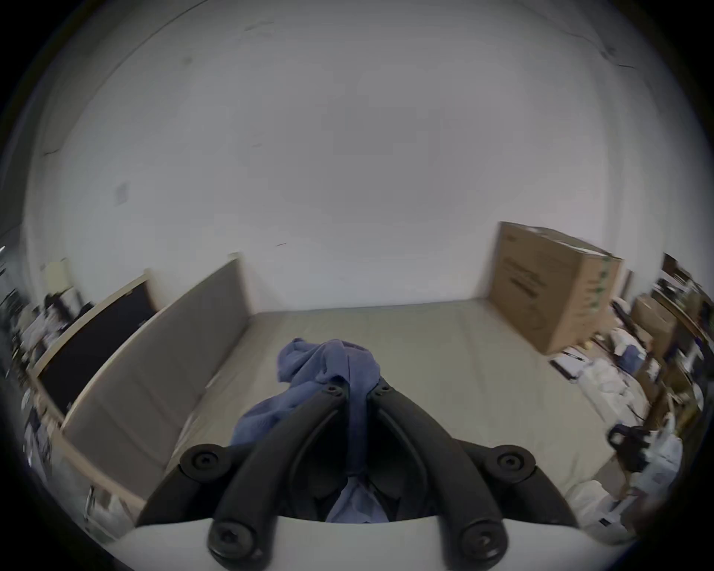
<question>Which is the closer of the two, pixel (235,303) or pixel (450,281)?</question>
<answer>pixel (235,303)</answer>
<question>How far is pixel (235,303) from pixel (482,278)?</question>
<answer>145.7 centimeters</answer>
<question>Camera-to-pixel (189,169) range?</question>
<answer>85.7 centimeters</answer>
<question>Determine the distance from pixel (450,281) to pixel (403,239).</question>
<answer>39.2 centimeters</answer>
<question>What is the depth value of pixel (223,175)?</question>
<answer>89.9 centimeters</answer>
<question>What depth does the camera see pixel (482,278) at?</question>
<answer>118.3 centimeters</answer>
